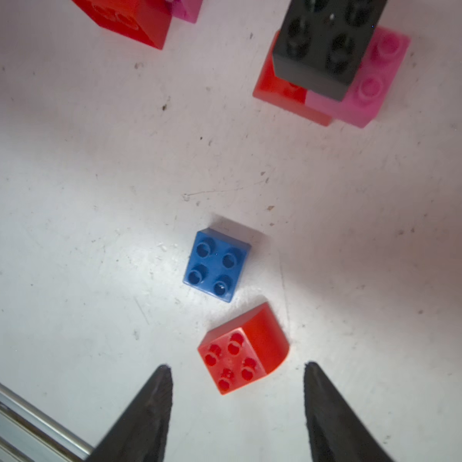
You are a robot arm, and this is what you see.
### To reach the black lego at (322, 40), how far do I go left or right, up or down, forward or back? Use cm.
Right by 3.0cm / up by 10.4cm / forward by 5.7cm.

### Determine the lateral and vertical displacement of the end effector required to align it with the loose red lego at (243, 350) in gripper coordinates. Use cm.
Right by 0.1cm / down by 4.4cm.

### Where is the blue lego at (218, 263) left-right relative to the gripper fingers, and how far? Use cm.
Left by 1.5cm.

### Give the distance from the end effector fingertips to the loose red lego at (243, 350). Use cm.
6.5cm.

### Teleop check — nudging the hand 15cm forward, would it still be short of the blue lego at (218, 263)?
No.

